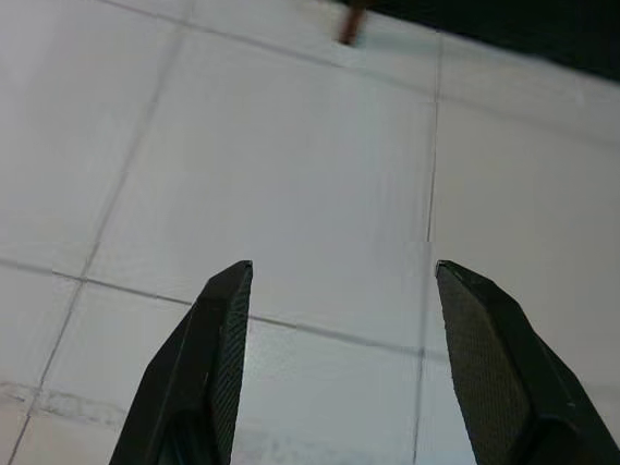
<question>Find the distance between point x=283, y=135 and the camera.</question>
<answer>Roughly 83.9 cm.</answer>
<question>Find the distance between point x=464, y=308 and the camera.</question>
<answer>Roughly 9.5 cm.</answer>
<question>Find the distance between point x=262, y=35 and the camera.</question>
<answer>Roughly 92.0 cm.</answer>
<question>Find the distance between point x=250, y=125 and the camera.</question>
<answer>Roughly 83.3 cm.</answer>
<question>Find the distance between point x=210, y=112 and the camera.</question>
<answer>Roughly 82.5 cm.</answer>
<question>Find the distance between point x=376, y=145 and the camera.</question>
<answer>Roughly 86.8 cm.</answer>
